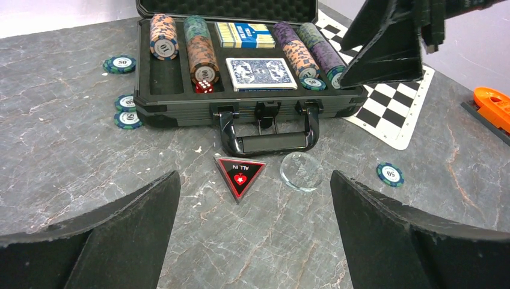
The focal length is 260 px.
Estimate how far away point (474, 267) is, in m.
0.053
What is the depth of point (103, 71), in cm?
39.6
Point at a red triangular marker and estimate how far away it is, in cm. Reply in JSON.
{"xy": [239, 170], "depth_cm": 32.0}
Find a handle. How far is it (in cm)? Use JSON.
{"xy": [241, 147], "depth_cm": 32.7}
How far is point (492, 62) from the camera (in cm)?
56.7
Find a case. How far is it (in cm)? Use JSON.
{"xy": [172, 106], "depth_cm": 31.2}
